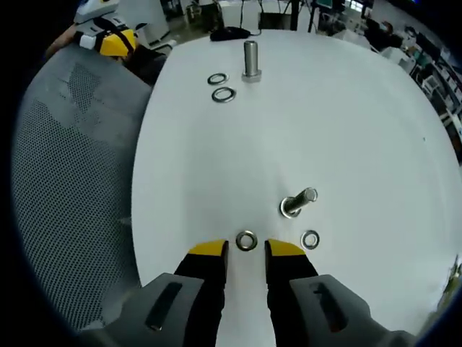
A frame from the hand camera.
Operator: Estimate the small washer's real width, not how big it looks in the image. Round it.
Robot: 0.02 metres
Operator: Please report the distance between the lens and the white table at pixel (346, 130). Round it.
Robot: 0.17 metres
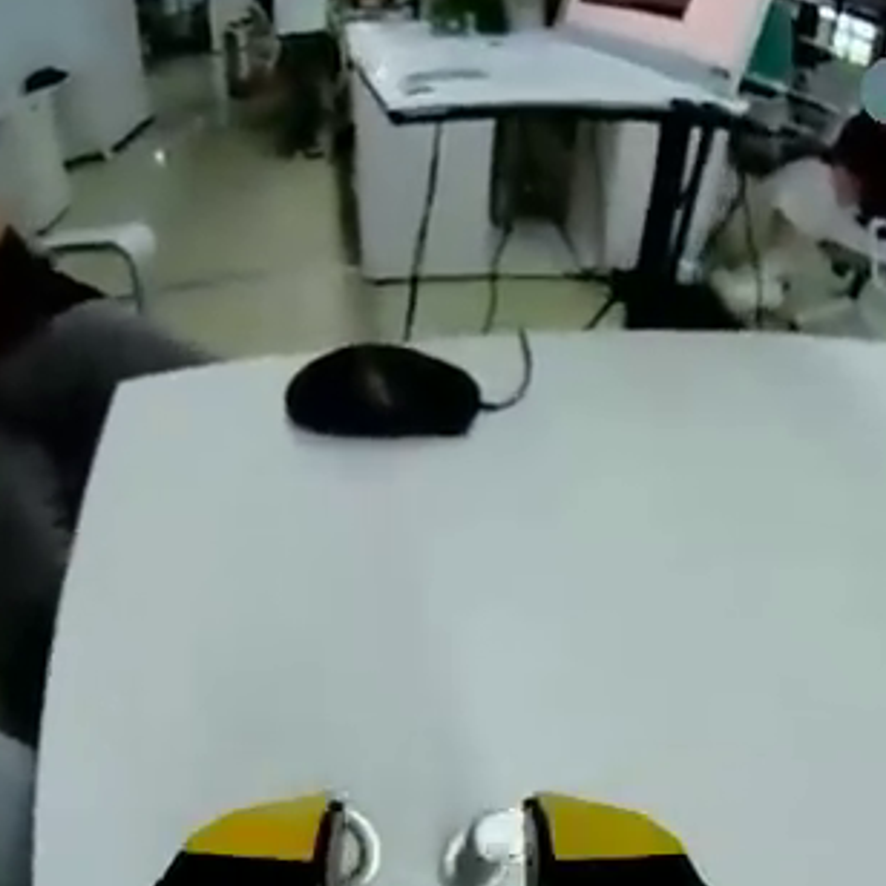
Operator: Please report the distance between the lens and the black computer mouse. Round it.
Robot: 0.35 metres
